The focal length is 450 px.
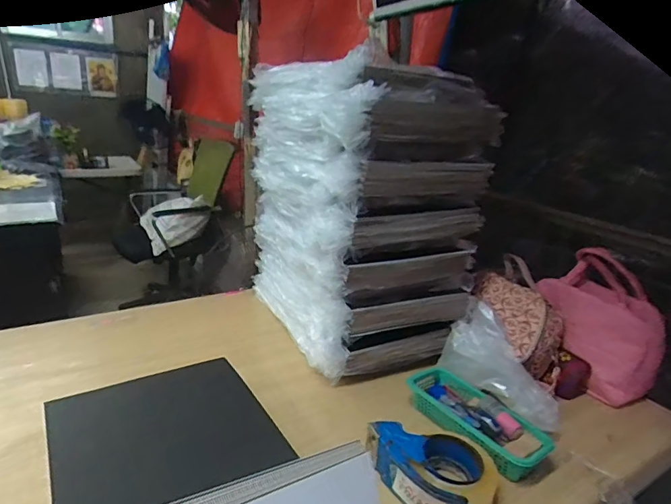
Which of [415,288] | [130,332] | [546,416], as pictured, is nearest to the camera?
[546,416]

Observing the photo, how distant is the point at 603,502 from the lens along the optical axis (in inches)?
25.34

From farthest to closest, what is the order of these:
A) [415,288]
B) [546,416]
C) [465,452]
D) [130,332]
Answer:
[130,332]
[415,288]
[546,416]
[465,452]

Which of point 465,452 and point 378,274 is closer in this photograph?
point 465,452

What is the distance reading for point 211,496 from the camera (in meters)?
0.36

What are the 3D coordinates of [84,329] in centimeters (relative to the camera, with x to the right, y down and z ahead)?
(-52.7, 16.2, 93.7)

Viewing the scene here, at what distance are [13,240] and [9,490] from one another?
6.352ft

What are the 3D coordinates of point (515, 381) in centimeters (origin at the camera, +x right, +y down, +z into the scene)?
(30.7, 22.1, 76.0)

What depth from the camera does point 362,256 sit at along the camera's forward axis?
2.463ft

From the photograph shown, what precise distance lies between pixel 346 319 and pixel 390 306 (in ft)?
0.32

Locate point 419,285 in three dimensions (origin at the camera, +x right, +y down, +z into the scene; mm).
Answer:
(160, 64, 853)

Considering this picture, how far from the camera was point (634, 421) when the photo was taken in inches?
34.22

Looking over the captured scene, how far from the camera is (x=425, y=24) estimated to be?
1691mm

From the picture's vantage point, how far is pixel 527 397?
75.2cm

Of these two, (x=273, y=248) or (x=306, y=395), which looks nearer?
(x=306, y=395)

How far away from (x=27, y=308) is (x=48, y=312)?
98 millimetres

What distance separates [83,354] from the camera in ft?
2.86

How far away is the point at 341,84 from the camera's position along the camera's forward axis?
71.1cm

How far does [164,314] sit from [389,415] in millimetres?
581

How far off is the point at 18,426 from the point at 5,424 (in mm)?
25

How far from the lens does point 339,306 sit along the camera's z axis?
760 millimetres

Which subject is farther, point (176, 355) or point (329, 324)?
point (176, 355)

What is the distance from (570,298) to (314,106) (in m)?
0.63
